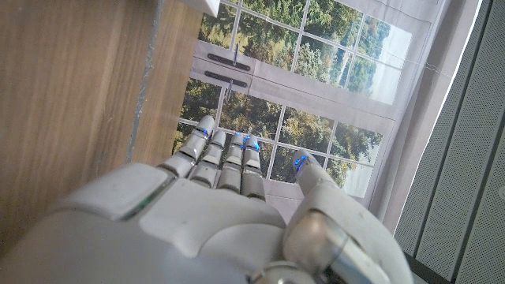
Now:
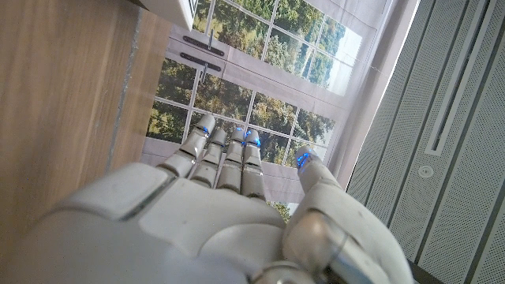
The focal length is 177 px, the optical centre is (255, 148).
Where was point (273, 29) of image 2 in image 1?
[303, 37]
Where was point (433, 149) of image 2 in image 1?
out of view
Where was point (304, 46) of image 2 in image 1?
[340, 51]
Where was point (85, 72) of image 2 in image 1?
[71, 98]
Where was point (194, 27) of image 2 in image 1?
[219, 43]
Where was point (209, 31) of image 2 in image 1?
[234, 46]
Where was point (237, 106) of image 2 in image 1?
[265, 123]
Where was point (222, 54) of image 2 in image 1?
[248, 69]
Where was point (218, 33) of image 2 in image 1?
[244, 47]
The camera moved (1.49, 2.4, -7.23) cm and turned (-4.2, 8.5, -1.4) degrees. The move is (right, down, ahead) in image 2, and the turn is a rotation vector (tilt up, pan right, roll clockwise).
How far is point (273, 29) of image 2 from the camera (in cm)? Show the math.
Same point in image 1: (303, 37)
Lens distortion: small, but non-square pixels can throw off triangulation
Estimated depth ≈ 61.9 cm
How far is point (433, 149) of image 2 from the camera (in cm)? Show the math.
Same point in image 1: out of view, so can't triangulate
Estimated depth ≈ 110.5 cm
